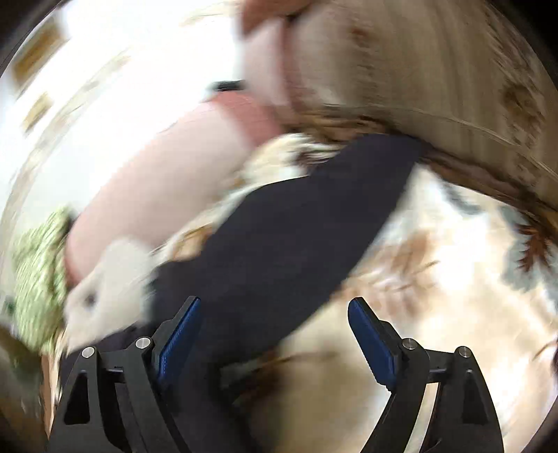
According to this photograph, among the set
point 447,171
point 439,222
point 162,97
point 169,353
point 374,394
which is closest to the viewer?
point 169,353

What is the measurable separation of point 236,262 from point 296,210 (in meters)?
0.085

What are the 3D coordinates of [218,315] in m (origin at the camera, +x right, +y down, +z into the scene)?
(-0.057, 0.074, 0.197)

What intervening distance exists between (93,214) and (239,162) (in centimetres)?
44.3

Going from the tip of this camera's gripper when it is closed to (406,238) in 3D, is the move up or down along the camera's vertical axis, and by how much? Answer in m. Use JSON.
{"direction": "up", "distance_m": 0.038}

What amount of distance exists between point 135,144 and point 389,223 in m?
0.798

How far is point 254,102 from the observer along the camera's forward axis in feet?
1.626

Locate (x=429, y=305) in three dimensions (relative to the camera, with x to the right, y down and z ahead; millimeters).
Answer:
(131, 56, 142)

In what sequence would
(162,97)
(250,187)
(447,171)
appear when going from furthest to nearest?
(162,97) → (250,187) → (447,171)

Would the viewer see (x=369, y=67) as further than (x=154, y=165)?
No

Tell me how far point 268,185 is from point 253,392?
9.85 inches

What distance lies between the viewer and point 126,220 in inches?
17.52

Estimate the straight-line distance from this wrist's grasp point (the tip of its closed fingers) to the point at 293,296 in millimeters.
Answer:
71

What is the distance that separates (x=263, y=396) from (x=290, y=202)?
8.21 inches

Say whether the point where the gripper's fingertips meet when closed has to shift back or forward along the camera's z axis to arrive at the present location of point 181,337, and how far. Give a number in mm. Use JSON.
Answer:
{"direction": "back", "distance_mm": 48}

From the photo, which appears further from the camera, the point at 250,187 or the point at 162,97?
the point at 162,97

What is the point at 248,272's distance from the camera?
0.687 ft

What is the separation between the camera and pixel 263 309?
0.639 ft

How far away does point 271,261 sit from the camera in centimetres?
20.9

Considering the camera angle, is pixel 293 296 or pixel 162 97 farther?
pixel 162 97

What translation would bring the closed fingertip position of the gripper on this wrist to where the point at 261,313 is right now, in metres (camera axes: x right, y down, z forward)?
(-0.014, 0.032, 0.065)

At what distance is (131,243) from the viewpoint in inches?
13.51

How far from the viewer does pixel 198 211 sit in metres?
0.504

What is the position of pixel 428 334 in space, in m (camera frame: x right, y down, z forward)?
(0.123, 0.076, 0.128)

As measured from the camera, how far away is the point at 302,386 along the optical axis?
0.504 feet

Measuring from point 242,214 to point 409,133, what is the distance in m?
0.313

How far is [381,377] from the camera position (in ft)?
0.214
